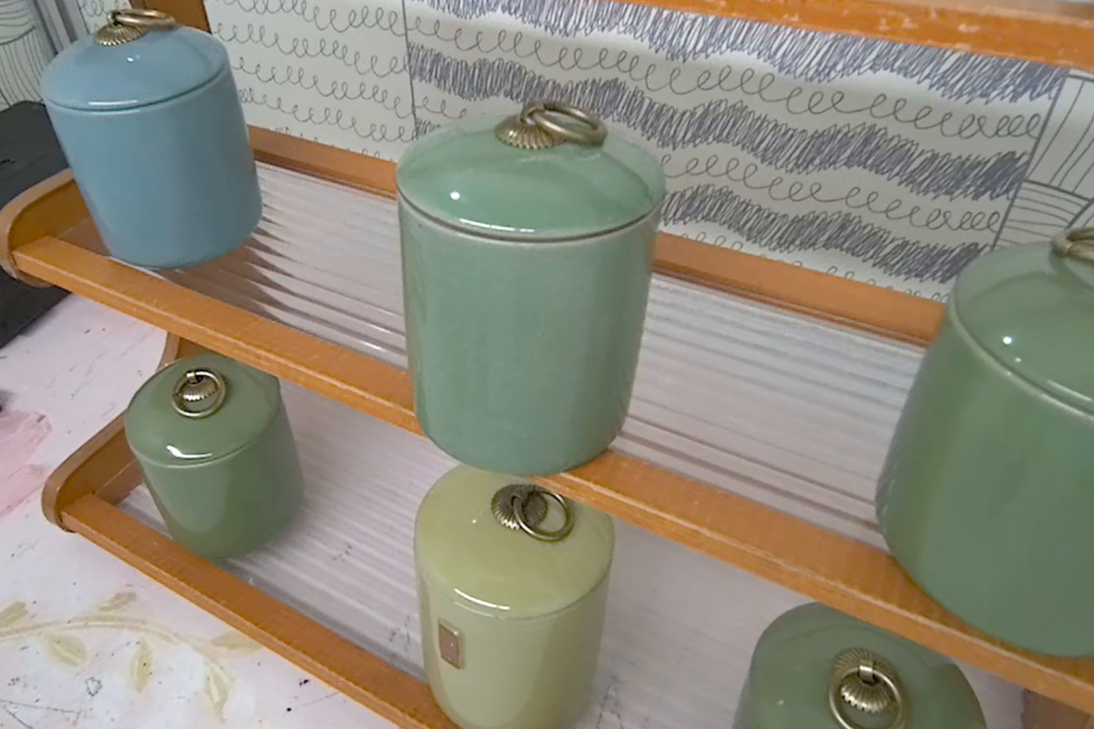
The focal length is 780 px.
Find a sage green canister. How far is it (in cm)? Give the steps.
Position in the image: (204, 423)
Edge pixels: (180, 359), (259, 547)
Span in the image = √((259 - 180)² + (547 - 359)²) = 204 px
Physical span ≈ 9.7 cm
Depth = focal length × physical span / span in the image = 780 × 9.7 / 204 = 37.1 cm
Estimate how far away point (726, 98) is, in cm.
49.8
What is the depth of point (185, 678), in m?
0.385
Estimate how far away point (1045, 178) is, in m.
0.437
